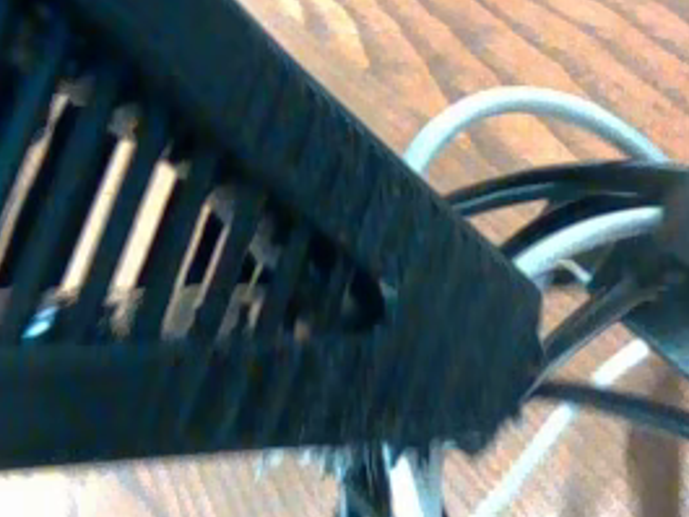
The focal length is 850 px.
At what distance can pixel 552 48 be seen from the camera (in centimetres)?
27.0

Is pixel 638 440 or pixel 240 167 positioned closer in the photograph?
pixel 240 167

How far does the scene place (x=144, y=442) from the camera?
0.225ft

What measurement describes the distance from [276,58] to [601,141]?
0.615 feet

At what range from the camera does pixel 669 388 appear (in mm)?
199

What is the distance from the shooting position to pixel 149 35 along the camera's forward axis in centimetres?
6.9

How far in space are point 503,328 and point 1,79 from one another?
0.048m

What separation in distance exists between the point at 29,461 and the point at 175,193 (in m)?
0.026

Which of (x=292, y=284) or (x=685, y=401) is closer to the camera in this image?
(x=292, y=284)

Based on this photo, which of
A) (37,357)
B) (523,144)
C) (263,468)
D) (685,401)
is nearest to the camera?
(37,357)

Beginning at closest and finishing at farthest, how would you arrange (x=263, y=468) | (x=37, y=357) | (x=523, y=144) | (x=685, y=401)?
(x=37, y=357)
(x=685, y=401)
(x=523, y=144)
(x=263, y=468)

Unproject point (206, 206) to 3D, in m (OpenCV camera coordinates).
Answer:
(-0.012, -0.004, 0.077)

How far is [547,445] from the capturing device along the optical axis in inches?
8.59

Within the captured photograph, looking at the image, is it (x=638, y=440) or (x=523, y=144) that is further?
(x=523, y=144)

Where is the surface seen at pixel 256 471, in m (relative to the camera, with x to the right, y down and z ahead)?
(-0.030, 0.075, 0.295)

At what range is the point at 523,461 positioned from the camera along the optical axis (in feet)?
0.727

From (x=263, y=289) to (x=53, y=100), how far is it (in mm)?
23

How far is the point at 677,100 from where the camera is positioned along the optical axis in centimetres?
22.9

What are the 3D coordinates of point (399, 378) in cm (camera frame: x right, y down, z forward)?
(0.5, 1.1, 7.5)

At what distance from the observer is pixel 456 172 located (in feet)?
0.918

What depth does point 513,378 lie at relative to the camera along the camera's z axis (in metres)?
0.078

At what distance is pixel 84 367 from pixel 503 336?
0.037 m

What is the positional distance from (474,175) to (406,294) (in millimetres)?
204
